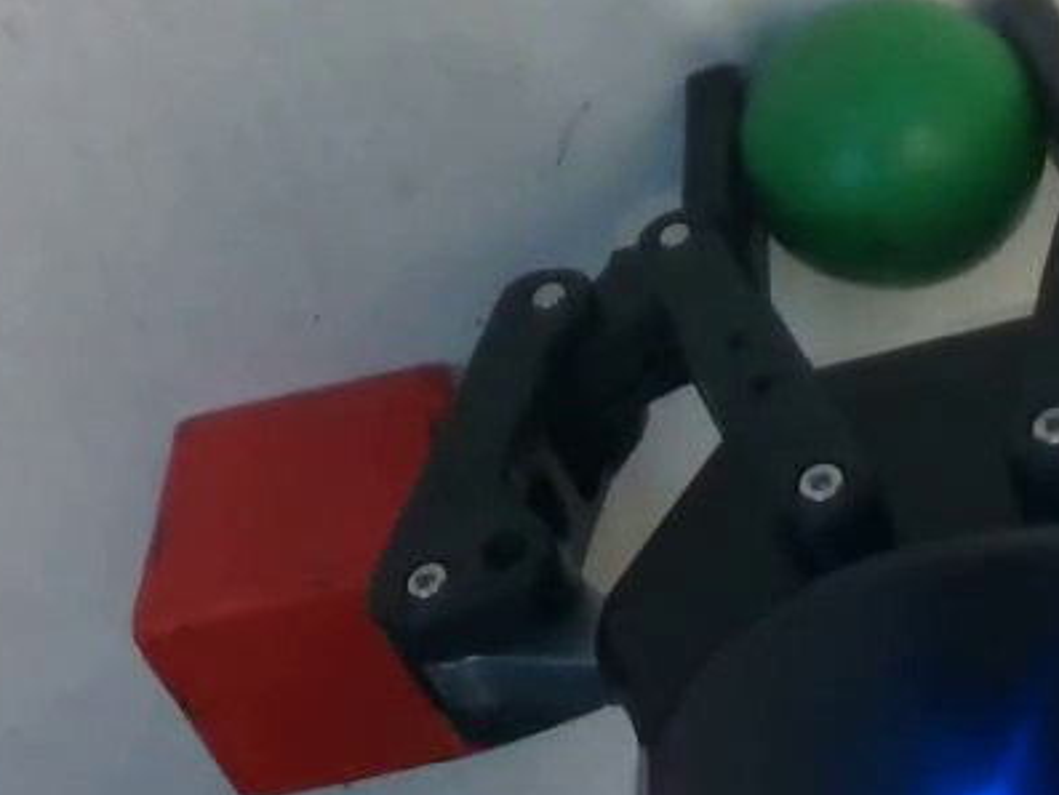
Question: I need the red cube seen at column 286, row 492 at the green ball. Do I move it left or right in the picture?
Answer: Right

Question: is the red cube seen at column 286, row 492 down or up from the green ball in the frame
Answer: Down

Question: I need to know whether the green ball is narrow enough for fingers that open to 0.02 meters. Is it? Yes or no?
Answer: No

